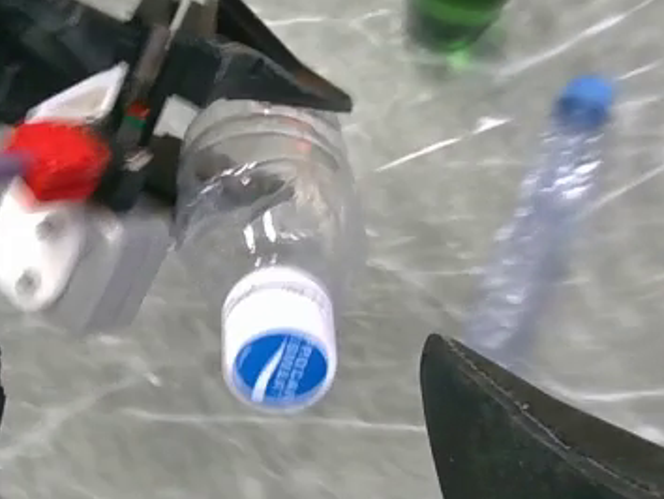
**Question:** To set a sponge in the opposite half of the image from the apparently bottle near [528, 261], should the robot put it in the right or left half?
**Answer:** left

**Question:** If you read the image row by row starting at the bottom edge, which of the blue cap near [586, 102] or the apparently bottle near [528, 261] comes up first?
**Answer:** the apparently bottle

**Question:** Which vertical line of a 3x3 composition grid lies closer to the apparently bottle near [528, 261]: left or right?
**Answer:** right

